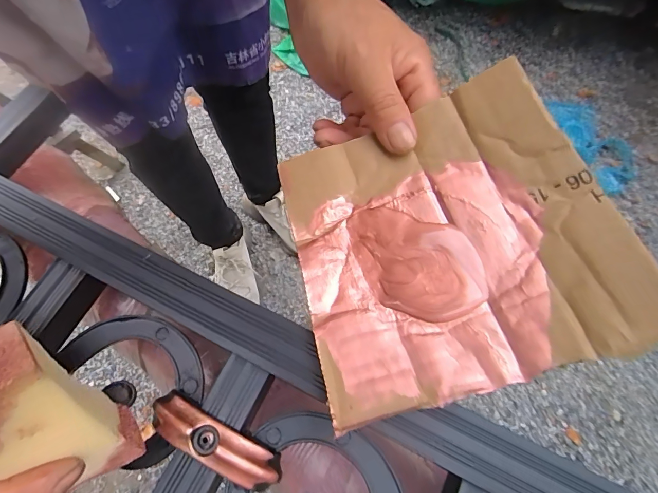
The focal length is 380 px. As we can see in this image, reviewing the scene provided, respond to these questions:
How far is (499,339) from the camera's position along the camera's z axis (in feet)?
0.597

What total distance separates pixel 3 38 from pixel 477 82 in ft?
1.361

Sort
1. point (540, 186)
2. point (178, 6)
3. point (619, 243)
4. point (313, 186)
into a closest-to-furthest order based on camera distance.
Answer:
point (619, 243), point (540, 186), point (313, 186), point (178, 6)

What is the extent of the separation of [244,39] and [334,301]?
0.410 metres

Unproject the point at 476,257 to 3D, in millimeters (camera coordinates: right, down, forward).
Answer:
(76, 6, 199)

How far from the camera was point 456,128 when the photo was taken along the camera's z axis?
8.60 inches

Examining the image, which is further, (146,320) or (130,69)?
(130,69)

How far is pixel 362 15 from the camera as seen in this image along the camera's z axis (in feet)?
0.711

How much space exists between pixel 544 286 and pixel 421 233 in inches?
2.50

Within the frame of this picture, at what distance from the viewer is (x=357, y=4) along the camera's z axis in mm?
218

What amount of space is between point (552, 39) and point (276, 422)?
1247mm

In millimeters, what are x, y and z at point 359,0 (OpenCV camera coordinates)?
(17, -143, 219)

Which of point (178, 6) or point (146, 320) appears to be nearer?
point (146, 320)

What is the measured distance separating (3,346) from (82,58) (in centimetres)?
33.8

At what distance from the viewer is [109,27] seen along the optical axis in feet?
1.135

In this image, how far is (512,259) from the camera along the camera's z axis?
0.633ft

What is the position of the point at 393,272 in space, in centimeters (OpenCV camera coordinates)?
(3.5, 1.4, 20.5)

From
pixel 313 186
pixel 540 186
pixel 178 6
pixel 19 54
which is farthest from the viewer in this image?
pixel 178 6

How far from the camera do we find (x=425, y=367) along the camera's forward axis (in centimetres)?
18.2

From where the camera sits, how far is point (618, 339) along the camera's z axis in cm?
16.1

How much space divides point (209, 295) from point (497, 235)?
0.541ft

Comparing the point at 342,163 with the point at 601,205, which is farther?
the point at 342,163

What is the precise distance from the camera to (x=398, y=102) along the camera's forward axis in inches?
8.57
